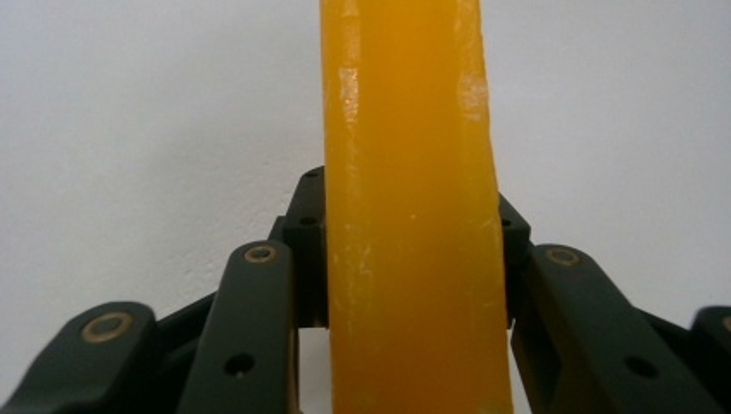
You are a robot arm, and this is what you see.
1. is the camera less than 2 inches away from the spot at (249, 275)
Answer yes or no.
no
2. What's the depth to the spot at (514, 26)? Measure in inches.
Depth: 6.9 inches.
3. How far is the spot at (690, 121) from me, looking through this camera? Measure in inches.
It's roughly 6.6 inches from the lens.
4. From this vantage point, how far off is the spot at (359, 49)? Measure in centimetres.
The spot at (359, 49) sits about 7.7 centimetres away.
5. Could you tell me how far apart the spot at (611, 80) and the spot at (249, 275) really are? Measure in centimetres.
~18.3 centimetres
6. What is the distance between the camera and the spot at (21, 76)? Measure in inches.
Roughly 6.3 inches from the viewpoint.
